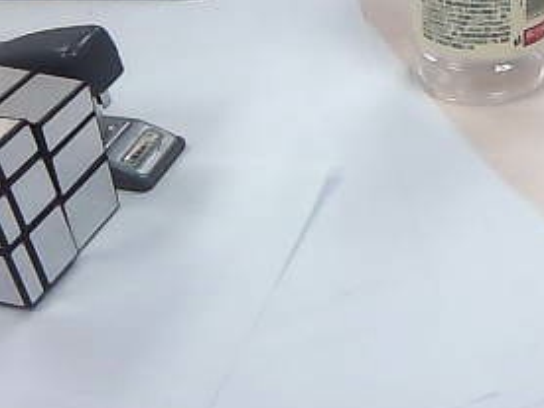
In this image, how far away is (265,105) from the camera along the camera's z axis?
398 millimetres

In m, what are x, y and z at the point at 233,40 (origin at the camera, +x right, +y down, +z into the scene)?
(-0.019, -0.082, 0.448)

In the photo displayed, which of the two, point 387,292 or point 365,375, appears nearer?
point 365,375

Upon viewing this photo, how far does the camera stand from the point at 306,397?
0.27 metres

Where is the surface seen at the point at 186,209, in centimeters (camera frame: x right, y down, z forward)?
(-3.2, 0.2, 34.8)

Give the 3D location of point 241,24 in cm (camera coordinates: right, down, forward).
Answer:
(-1.6, -9.2, 46.0)

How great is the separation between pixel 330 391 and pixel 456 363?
3.9cm

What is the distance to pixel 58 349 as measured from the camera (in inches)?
11.86

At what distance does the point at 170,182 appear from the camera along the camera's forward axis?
363 mm

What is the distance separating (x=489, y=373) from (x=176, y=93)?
8.23 inches

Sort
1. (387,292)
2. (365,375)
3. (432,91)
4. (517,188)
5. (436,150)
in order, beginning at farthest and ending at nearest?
1. (432,91)
2. (436,150)
3. (517,188)
4. (387,292)
5. (365,375)

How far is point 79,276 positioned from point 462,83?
0.565 feet

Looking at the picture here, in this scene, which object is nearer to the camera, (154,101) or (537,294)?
(537,294)

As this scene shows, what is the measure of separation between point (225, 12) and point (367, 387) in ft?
0.85

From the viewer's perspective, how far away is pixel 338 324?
292mm

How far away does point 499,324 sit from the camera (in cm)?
28.2

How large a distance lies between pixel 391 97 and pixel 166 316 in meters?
0.15

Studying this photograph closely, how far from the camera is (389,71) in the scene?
407 mm

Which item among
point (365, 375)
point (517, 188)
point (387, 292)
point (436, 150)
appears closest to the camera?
point (365, 375)

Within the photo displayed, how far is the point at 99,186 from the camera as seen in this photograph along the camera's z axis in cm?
33.7

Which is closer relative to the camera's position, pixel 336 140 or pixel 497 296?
pixel 497 296

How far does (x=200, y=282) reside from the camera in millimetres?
316

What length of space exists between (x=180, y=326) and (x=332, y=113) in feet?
0.42
